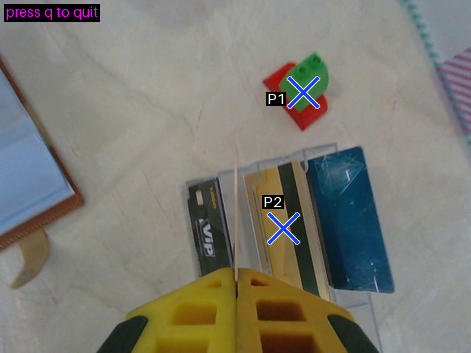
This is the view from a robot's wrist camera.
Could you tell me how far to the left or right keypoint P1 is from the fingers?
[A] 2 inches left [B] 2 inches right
[B] 2 inches right

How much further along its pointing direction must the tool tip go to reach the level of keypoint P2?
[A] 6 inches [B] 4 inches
[B] 4 inches

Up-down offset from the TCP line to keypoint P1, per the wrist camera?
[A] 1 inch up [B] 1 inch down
[A] 1 inch up

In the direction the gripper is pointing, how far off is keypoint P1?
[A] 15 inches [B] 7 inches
[B] 7 inches

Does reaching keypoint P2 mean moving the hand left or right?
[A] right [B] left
[A] right

